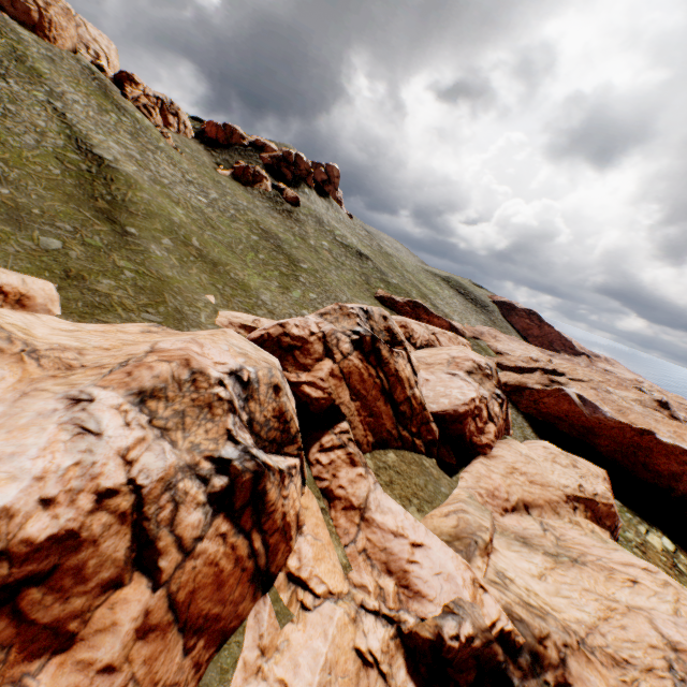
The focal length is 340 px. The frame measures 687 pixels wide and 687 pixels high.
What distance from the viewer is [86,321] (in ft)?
64.4

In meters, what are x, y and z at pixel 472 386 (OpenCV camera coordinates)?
(12.20, 4.10, 32.41)

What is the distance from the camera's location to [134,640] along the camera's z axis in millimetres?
8703

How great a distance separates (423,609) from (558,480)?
2126 cm

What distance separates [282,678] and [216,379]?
34.4 feet

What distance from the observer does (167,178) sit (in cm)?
4016

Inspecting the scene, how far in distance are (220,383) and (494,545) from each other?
20200 millimetres

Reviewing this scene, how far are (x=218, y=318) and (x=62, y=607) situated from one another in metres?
20.7

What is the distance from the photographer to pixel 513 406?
1833 inches

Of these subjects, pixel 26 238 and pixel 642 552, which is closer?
pixel 26 238

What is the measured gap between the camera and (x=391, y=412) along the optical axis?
26.0 meters

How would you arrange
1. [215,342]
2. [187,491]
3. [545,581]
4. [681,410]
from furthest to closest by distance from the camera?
[681,410]
[545,581]
[215,342]
[187,491]

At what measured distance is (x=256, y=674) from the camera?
11.6 meters

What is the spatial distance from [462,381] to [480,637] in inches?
832

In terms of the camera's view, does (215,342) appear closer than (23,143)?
Yes

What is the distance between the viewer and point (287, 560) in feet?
49.6

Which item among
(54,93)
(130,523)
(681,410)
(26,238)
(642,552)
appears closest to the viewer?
(130,523)

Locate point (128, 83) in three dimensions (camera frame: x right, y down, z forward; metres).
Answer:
(-32.89, -39.79, 52.50)

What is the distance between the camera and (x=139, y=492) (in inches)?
376

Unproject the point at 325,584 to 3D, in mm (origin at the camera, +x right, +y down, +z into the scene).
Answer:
(-777, 10573, 15070)

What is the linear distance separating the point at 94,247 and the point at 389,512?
86.4 ft

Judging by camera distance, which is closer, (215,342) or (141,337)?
(215,342)

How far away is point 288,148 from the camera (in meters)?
70.8
